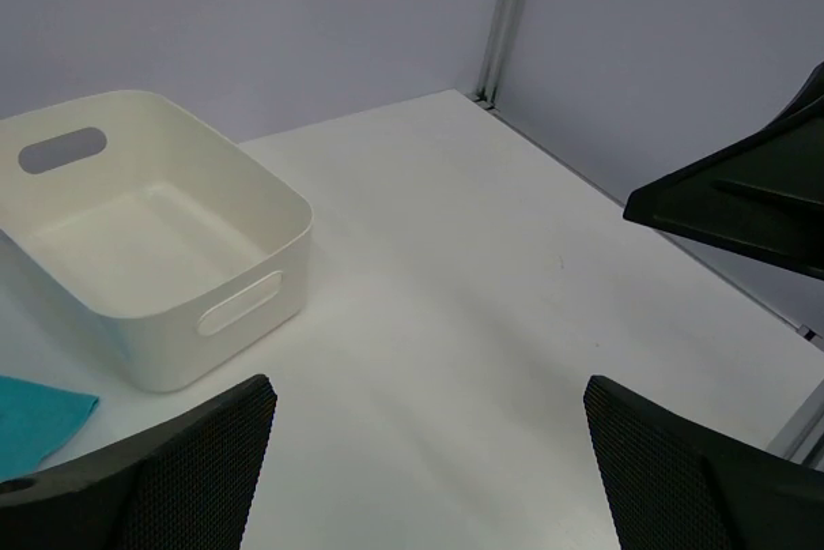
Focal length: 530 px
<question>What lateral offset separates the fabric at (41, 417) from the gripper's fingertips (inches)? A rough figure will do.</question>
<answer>13 left</answer>
